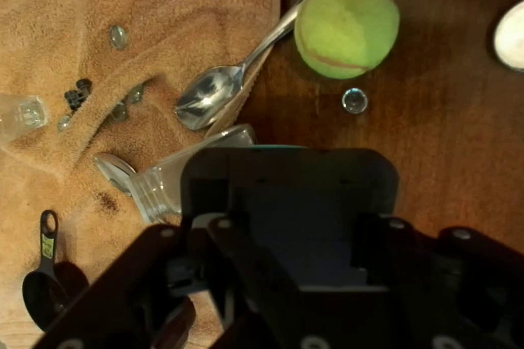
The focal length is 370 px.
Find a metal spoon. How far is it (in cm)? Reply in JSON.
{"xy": [216, 85], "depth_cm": 29.8}
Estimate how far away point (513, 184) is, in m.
0.259
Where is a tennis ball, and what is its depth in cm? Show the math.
Pixel: (349, 15)
Endpoints: (294, 31), (397, 31)
Apparent span = 397 - 294 = 103 px
Actual span ~ 5.9 cm
Distance from the camera = focal length * actual span / apparent span = 370 * 5.9 / 103 = 21.2 cm
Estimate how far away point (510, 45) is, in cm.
23.3
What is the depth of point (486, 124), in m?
0.255
